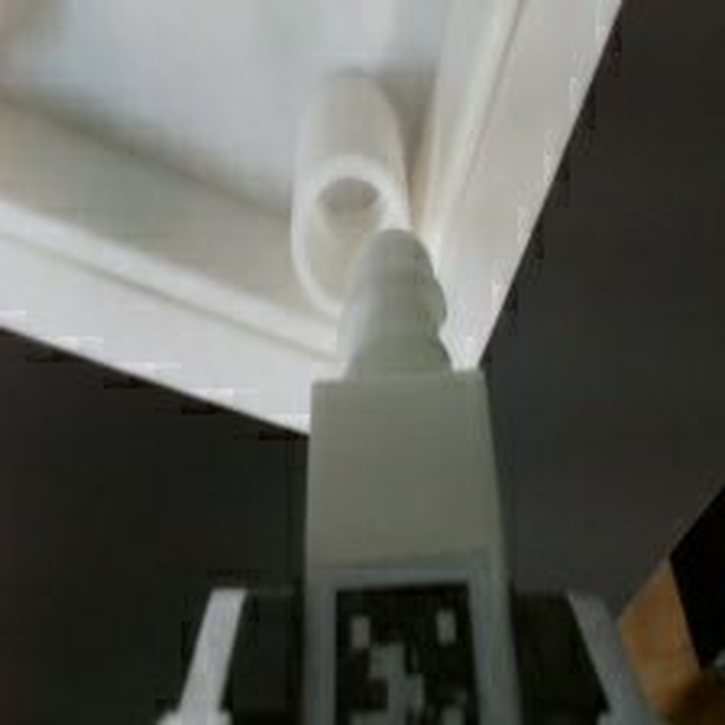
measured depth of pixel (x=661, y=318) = 19.0 cm
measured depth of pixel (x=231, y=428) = 21.2 cm
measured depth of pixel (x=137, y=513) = 23.6 cm
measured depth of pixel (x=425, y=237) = 13.8 cm
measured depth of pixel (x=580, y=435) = 21.7 cm
